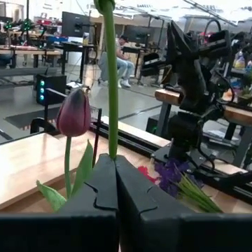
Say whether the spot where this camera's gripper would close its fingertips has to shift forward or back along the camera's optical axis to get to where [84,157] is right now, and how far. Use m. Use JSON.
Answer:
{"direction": "forward", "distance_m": 0.088}

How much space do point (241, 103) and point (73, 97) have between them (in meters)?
1.665

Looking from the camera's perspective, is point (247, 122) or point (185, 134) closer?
point (185, 134)

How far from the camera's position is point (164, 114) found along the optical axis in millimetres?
1853

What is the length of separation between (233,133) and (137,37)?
3.158m

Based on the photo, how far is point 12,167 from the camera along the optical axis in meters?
0.470

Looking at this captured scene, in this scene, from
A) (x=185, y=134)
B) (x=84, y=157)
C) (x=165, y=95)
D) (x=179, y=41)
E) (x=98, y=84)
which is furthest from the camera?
(x=98, y=84)

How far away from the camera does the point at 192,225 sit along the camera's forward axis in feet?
0.138

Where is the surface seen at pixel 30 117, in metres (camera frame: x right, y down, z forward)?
(-1.369, -0.126, 3.098)

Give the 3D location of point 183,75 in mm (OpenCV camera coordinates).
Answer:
(128, -115, 544)

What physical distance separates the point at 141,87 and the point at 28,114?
308.8 centimetres

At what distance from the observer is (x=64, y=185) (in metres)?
0.512

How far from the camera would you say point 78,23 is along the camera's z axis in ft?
13.259

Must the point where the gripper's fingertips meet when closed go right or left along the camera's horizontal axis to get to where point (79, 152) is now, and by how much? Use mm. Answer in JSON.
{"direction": "left", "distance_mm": 117}

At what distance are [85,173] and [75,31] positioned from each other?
4364mm

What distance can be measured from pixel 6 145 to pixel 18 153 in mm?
56

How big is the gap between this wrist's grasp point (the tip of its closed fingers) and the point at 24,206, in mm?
405

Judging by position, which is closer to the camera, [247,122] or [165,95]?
[247,122]

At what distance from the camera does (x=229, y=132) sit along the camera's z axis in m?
2.870

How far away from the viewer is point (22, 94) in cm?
396.3

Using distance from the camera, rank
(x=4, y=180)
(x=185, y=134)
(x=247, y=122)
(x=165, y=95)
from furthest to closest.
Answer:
(x=165, y=95) > (x=247, y=122) > (x=185, y=134) > (x=4, y=180)

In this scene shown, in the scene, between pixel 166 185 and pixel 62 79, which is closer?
pixel 166 185

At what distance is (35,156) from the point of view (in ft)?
1.739

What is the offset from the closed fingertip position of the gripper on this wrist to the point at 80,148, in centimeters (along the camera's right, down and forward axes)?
(-14.0, 5.2, 59.3)

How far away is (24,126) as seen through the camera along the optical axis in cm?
277.4

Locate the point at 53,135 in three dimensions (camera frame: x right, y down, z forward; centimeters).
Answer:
(-24.7, 3.2, 74.8)

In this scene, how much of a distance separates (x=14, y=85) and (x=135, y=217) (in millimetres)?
4070
